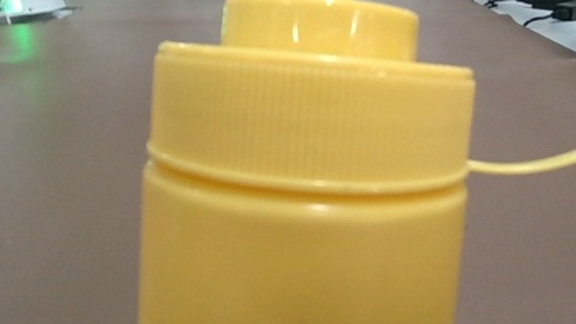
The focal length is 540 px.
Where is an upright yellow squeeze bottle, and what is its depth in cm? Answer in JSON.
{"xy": [310, 211], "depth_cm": 8.1}
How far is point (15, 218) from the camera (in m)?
0.36
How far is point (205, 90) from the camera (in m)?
0.08
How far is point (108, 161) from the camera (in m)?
0.45
